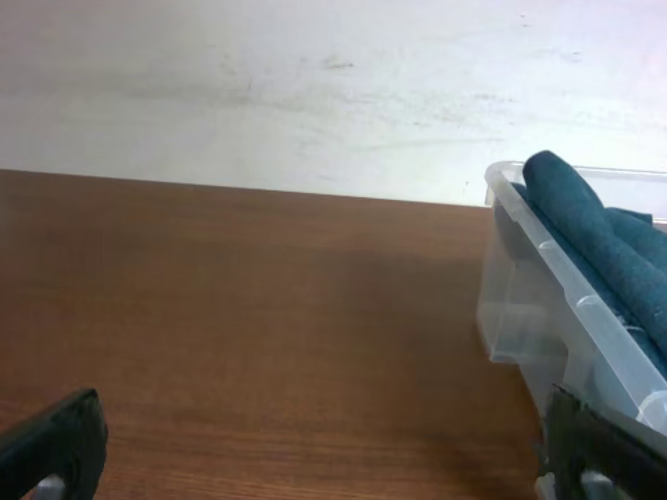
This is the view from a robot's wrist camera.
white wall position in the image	(299, 84)
